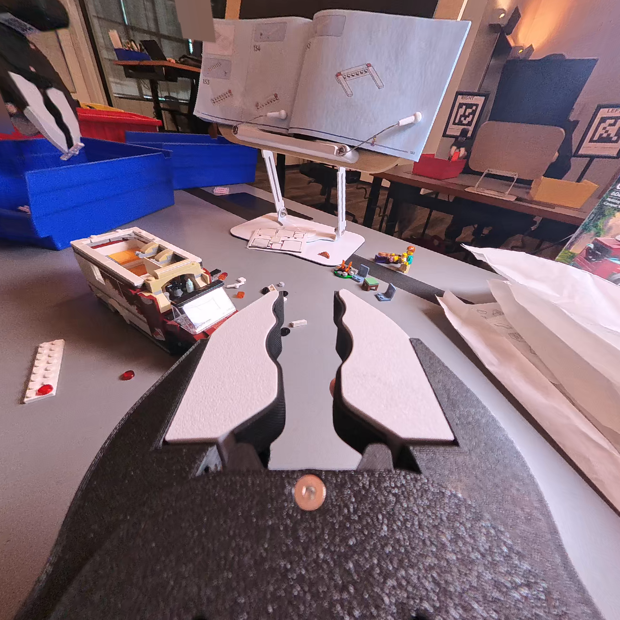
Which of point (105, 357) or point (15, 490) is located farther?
point (105, 357)

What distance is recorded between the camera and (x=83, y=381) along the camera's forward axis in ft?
0.686

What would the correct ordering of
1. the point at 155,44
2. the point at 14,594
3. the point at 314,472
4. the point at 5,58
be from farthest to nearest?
the point at 155,44 → the point at 5,58 → the point at 14,594 → the point at 314,472

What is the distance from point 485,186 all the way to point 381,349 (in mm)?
1749

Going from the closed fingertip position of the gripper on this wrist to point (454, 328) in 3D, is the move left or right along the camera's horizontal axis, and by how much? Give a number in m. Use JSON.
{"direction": "right", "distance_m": 0.177}

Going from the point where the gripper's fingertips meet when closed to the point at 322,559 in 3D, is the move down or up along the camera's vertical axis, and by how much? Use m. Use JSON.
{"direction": "down", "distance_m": 0.048}

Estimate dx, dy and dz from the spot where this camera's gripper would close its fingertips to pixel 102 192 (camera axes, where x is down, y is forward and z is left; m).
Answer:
(-0.171, 0.254, 0.317)

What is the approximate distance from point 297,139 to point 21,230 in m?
0.381

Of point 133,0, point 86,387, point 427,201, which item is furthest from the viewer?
point 133,0

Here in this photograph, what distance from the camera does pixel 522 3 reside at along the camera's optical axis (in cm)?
311.2

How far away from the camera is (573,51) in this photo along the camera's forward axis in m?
2.723

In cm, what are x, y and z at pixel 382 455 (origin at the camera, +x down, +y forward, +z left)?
(3.3, 5.9, -1.6)

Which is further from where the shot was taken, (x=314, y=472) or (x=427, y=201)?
(x=427, y=201)

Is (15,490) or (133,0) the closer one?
(15,490)

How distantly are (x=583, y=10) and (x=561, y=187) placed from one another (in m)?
3.314

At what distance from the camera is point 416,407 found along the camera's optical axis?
7.0cm

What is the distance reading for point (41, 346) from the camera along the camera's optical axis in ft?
0.748

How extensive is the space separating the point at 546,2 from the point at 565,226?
3797 mm

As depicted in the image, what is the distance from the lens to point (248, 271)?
378mm

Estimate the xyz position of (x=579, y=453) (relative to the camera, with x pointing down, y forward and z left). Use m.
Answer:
(0.107, 0.194, -0.201)

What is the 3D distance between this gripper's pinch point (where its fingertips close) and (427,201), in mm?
1705

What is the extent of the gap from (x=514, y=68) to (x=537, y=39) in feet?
10.852

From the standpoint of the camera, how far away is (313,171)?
2441 mm

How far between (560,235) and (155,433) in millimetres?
1744

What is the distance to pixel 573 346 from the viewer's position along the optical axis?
0.769ft

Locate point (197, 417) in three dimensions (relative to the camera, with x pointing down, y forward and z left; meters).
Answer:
(0.028, 0.067, 0.029)

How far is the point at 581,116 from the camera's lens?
2.293m
